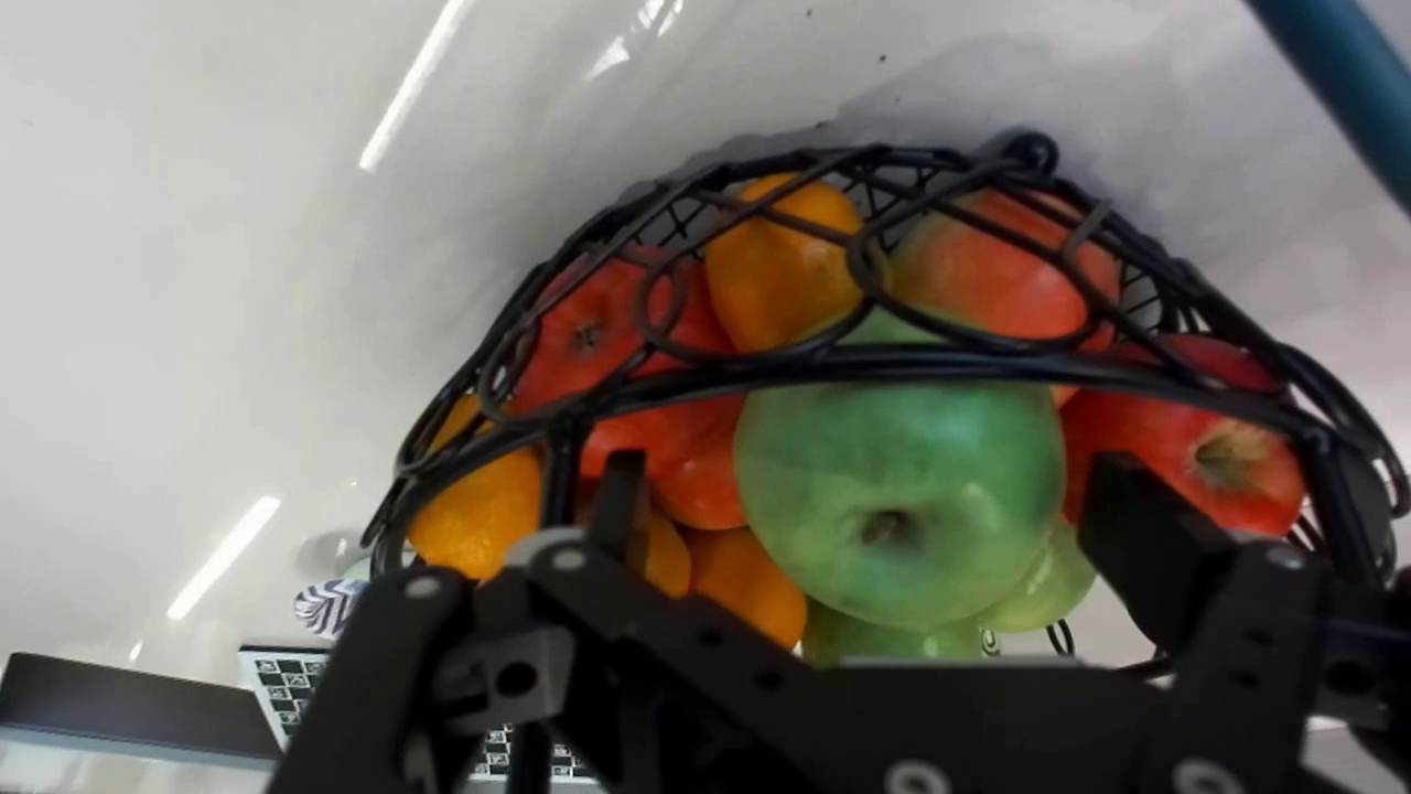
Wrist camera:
The camera is separated from the light-green apple at x=900, y=497 by 6 inches.
The range from the camera to the red apple at x=1235, y=453 is 9 inches.
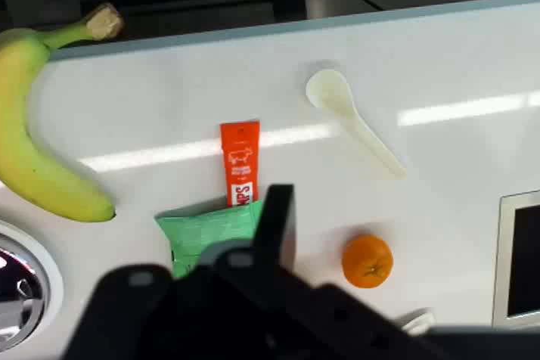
The camera is separated from the loose orange at x=367, y=261 by 22 inches.
